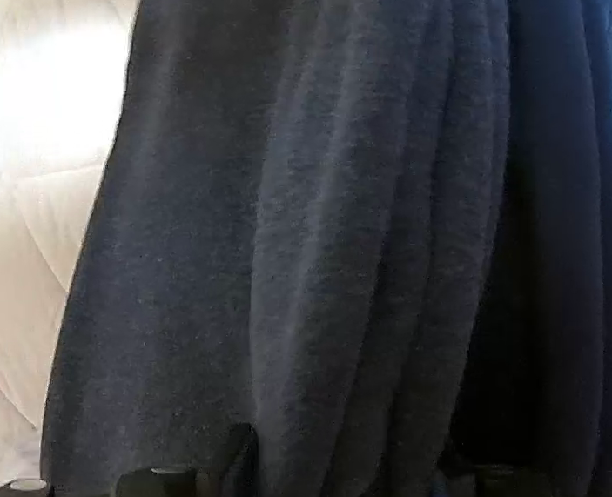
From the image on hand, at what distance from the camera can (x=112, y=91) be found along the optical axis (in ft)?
1.528

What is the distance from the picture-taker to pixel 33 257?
1.786 ft

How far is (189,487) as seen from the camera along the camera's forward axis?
0.327ft

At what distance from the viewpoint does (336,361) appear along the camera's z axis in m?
0.102

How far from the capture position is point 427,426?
106mm
